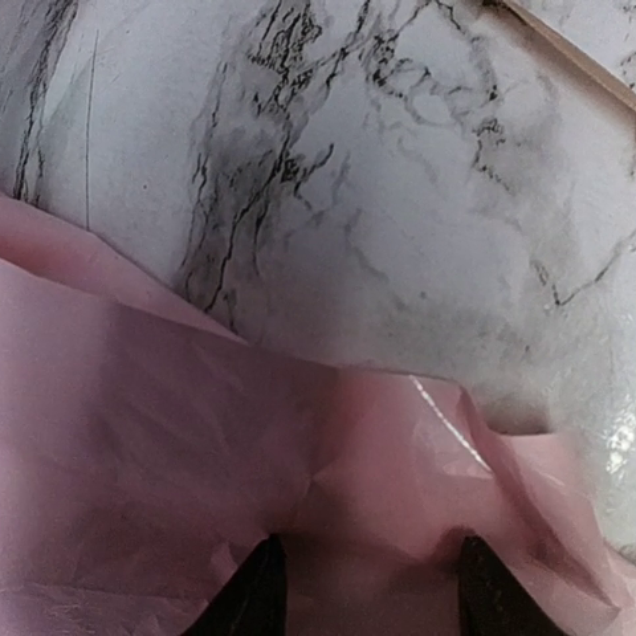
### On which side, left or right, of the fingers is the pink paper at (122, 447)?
left

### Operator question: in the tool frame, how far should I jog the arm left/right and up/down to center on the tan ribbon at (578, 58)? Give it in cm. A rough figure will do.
right: 4 cm, up: 11 cm

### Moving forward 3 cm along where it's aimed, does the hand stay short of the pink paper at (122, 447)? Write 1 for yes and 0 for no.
0

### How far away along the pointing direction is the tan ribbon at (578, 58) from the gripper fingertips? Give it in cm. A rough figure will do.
3 cm

